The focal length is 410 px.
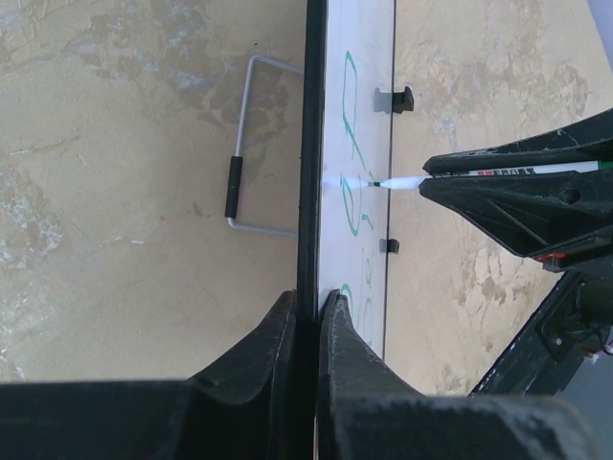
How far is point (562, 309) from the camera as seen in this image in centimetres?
53.7

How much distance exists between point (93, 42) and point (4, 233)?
6.03 inches

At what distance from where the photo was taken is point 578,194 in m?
0.19

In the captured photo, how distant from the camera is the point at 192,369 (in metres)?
0.35

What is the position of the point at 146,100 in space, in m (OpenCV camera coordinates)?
(-0.126, -0.103, 0.334)

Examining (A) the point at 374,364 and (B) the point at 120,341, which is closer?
(A) the point at 374,364

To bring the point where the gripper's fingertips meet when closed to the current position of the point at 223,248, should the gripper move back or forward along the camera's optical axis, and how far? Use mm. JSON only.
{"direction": "forward", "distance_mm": 214}

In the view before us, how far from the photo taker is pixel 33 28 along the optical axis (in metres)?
0.30

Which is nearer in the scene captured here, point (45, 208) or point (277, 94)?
point (45, 208)

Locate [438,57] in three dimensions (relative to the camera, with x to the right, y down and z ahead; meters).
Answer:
(0.149, -0.194, 0.456)

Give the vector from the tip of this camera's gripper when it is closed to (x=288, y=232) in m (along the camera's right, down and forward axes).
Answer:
(-0.018, -0.023, 0.237)

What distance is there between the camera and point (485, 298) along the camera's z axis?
494mm

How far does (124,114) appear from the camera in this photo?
329 mm

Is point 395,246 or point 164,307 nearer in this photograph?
point 164,307

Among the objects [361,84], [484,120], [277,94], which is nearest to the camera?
[361,84]

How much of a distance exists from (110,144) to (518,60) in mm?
487

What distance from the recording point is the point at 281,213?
38.3cm

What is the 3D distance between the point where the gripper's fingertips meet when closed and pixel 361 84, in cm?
10.6

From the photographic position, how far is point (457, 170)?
9.13 inches

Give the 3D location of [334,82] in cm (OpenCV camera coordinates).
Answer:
(1.0, -4.9, 13.6)

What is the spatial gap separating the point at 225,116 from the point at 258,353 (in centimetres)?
30.2

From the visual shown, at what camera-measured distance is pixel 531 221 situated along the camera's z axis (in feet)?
0.73

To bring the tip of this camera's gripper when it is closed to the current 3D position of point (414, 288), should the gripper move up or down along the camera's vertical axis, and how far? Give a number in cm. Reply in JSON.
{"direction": "down", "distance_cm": 4.0}

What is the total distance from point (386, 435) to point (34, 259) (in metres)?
0.34

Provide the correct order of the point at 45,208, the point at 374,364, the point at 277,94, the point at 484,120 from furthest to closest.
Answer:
the point at 484,120
the point at 277,94
the point at 45,208
the point at 374,364

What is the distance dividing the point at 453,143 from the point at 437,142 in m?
0.03

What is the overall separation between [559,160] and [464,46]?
0.33 m
